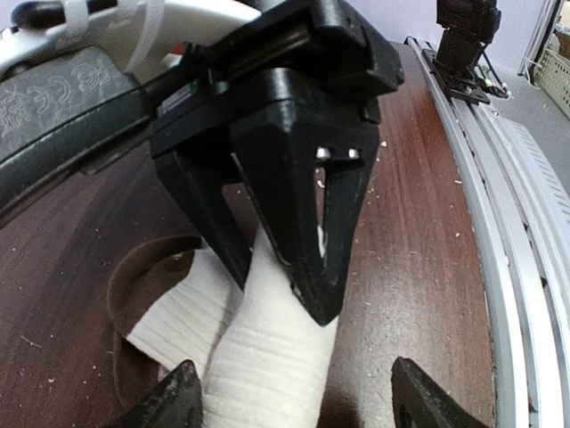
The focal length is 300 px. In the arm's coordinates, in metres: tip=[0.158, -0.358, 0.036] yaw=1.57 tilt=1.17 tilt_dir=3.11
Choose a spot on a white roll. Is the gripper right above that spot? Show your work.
White roll: at (258, 357)
Spot straight below the gripper: (295, 375)
Error right in the picture ~ -0.012 m
Error up in the picture ~ 0.004 m
Picture right, in the arm's axes = (cos(yaw), sin(yaw)) = (cos(1.57), sin(1.57)) = (0.001, 1.000)
Picture up, in the arm's axes = (-sin(yaw), cos(yaw)) = (-1.000, 0.001)
Move = error right * picture right + error up * picture up = -0.012 * (0.001, 1.000) + 0.004 * (-1.000, 0.001) = (-0.004, -0.012) m
New position = tip + move = (0.158, -0.358) + (-0.004, -0.012) = (0.154, -0.370) m
Length of the move = sqrt((-0.004)**2 + (-0.012)**2) = 0.013 m
Lined up (within 0.02 m)? 0.013 < 0.02, so yes
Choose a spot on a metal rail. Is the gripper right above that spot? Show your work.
Metal rail: at (503, 232)
Spot straight below the gripper: (295, 375)
Error right in the picture ~ 0.152 m
Error up in the picture ~ 0.092 m
Picture right, in the arm's axes = (cos(yaw), sin(yaw)) = (cos(1.57), sin(1.57)) = (0.001, 1.000)
Picture up, in the arm's axes = (-sin(yaw), cos(yaw)) = (-1.000, 0.001)
Move = error right * picture right + error up * picture up = 0.152 * (0.001, 1.000) + 0.092 * (-1.000, 0.001) = (-0.092, 0.152) m
New position = tip + move = (0.158, -0.358) + (-0.092, 0.152) = (0.066, -0.206) m
Length of the move = sqrt((-0.092)**2 + 0.152**2) = 0.178 m
Lined up (within 0.02 m)? 0.178 >= 0.02, so no
